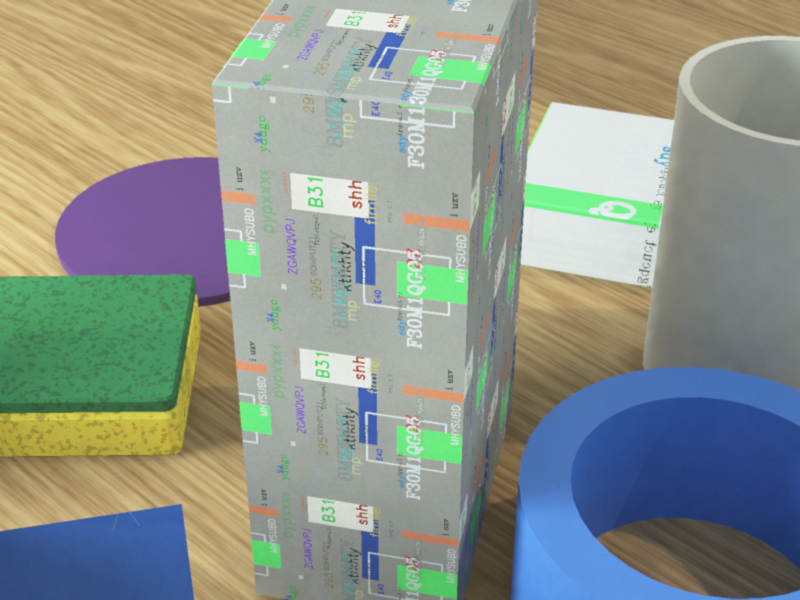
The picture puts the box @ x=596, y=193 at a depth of 52.6 centimeters.
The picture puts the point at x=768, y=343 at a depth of 43.7 centimeters.
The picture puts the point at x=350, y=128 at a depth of 30.7 centimeters.
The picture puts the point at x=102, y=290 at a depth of 48.3 centimeters.
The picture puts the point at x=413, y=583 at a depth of 38.6 centimeters.
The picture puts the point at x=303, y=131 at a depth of 31.0 centimeters.
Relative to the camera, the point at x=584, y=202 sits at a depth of 52.1 centimeters.
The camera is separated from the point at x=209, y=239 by 54.7 centimeters.
